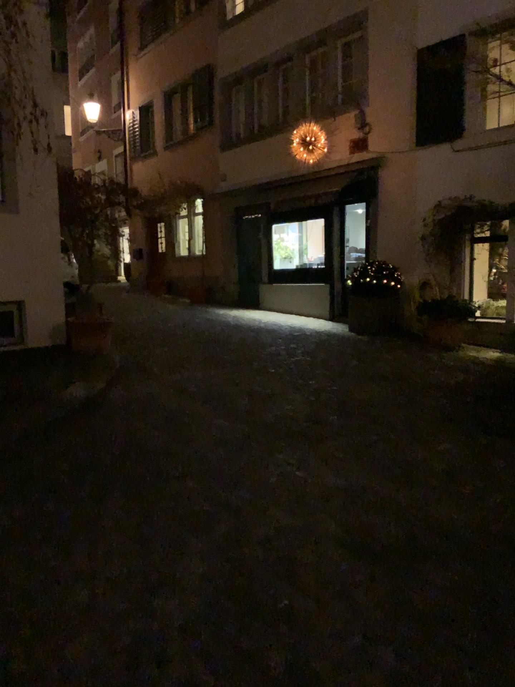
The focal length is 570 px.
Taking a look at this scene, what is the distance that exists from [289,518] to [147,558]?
29.9 inches

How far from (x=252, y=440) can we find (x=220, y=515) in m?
1.20

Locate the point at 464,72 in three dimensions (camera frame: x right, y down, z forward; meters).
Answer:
(1.57, -2.00, 4.32)

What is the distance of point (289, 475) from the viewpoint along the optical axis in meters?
3.48

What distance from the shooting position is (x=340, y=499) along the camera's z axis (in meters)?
3.14

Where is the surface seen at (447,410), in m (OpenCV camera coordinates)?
(1.61, 0.63, 4.80)

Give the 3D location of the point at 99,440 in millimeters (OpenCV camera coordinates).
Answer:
(-1126, 746, 4090)

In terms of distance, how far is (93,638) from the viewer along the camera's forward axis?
6.49 ft

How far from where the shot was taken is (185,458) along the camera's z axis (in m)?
3.75

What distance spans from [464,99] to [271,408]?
2.95 m

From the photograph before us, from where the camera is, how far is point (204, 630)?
6.63ft

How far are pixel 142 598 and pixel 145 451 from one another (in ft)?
5.64

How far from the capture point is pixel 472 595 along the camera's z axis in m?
2.26

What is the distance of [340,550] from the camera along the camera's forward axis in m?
2.59

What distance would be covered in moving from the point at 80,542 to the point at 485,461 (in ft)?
8.32

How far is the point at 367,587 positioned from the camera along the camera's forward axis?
90.4 inches

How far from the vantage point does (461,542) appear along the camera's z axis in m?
2.69
